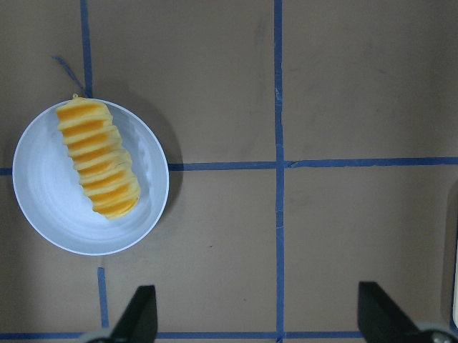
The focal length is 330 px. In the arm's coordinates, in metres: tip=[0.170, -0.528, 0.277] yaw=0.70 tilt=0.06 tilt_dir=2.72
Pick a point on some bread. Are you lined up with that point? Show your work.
Bread: pixel (96, 158)
Where the gripper would land: (246, 203)
Offset right in the picture ≈ -0.174 m
Offset up in the picture ≈ 0.064 m
Picture right, in the arm's axes = (cos(yaw), sin(yaw)) = (cos(0.70), sin(0.70)) = (0.765, 0.644)
Picture up, in the arm's axes = (-sin(yaw), cos(yaw)) = (-0.644, 0.765)
Move = offset right * picture right + offset up * picture up = -0.174 * (0.765, 0.644) + 0.064 * (-0.644, 0.765) = (-0.174, -0.063) m
Target = tip + move = (0.170, -0.528) + (-0.174, -0.063) = (-0.004, -0.591) m
Length of the move = sqrt((-0.174)^2 + (-0.063)^2) = 0.185 m
Lined up (within 0.02 m)? 0.185 >= 0.02, so no
